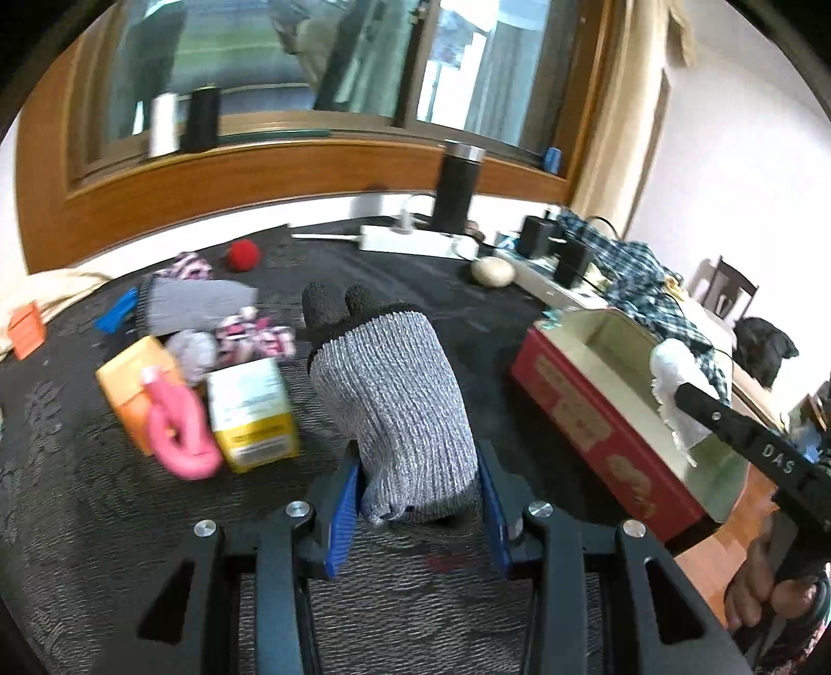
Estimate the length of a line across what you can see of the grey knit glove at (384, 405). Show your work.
Physical span: about 4.6 cm
Edge pixels: (336, 424), (455, 378)
Span in pixels = sqrt((455 - 336)^2 + (424 - 378)^2) = 128 px
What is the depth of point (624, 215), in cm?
110.5
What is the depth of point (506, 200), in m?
0.860
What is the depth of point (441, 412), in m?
0.105
